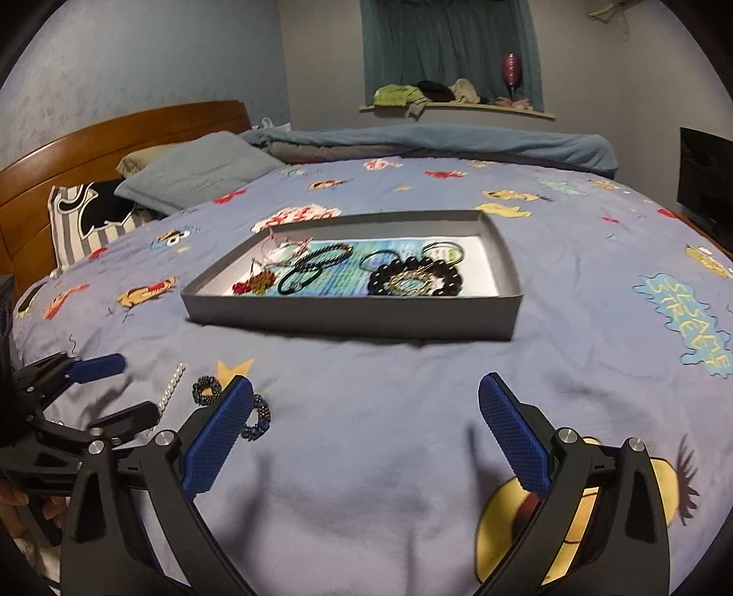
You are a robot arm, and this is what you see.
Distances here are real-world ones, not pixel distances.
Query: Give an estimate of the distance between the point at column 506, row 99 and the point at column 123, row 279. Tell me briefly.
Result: I get 2911 mm.
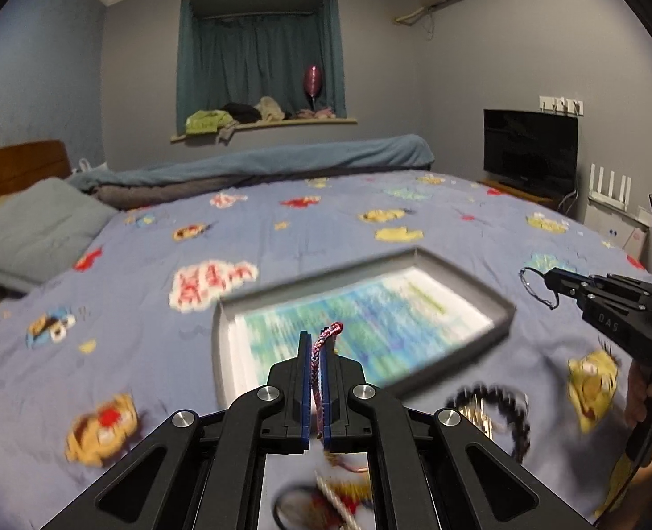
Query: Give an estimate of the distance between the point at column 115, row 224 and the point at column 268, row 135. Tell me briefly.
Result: I get 1676 mm.
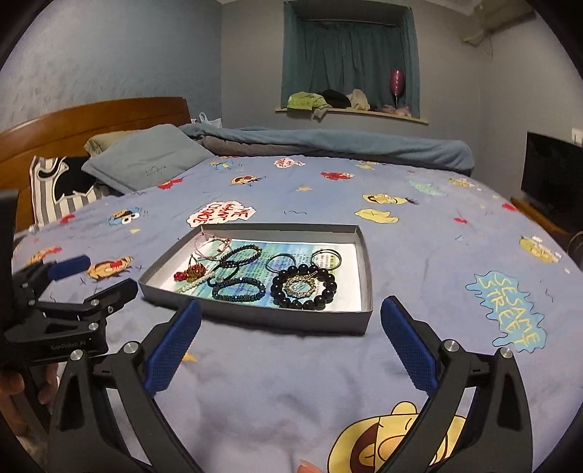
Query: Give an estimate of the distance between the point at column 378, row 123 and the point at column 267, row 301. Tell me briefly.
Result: I get 2291 mm.
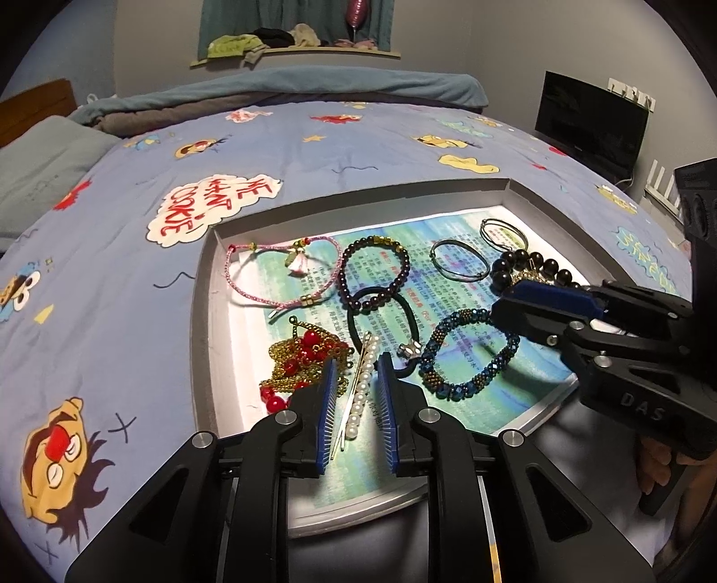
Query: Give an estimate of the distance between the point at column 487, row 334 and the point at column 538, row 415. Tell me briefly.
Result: I get 71 mm.
